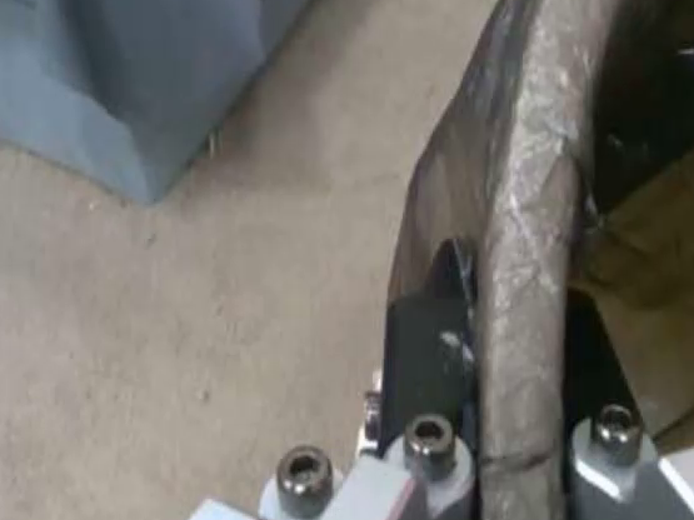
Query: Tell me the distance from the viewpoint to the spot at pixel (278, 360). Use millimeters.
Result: The camera is 504 millimeters from the spot at pixel (278, 360).
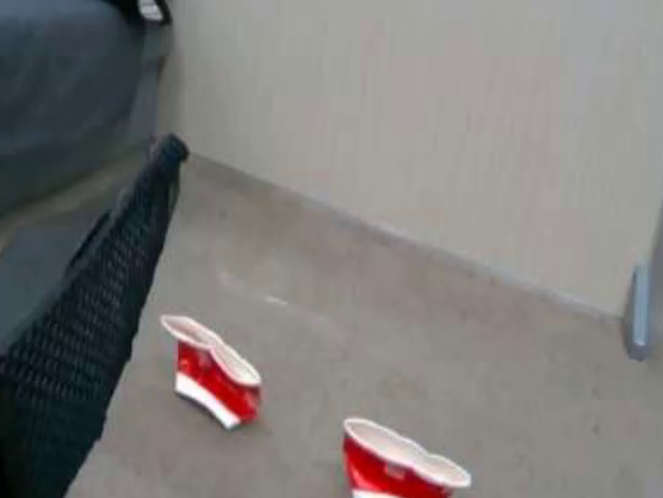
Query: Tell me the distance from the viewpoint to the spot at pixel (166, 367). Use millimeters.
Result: The camera is 867 millimeters from the spot at pixel (166, 367).
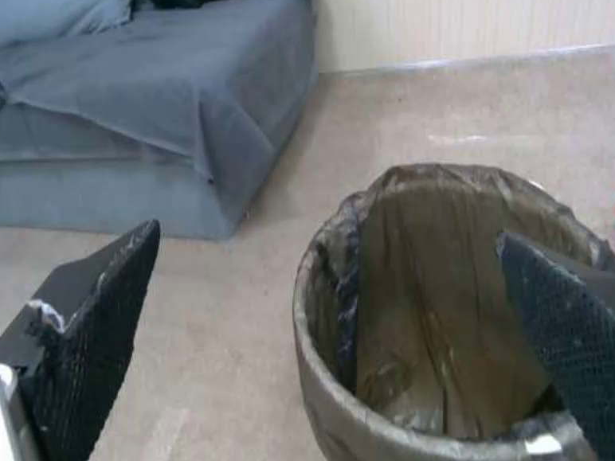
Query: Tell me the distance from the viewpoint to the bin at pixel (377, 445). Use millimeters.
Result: The camera is 257 millimeters from the bin at pixel (377, 445).
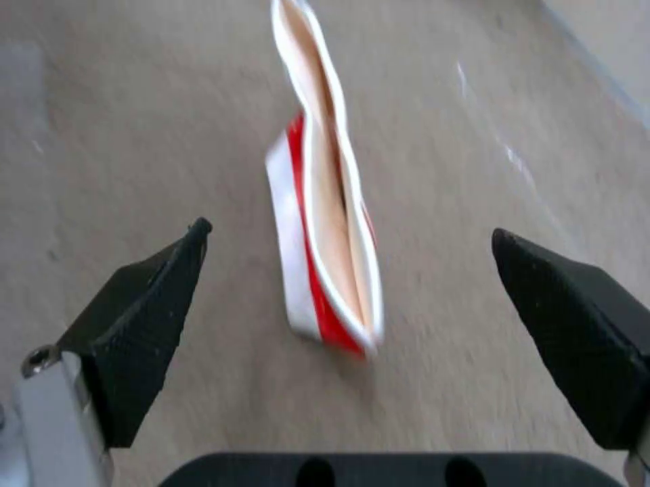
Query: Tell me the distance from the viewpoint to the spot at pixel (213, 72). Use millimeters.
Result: The camera is 286 millimeters from the spot at pixel (213, 72).
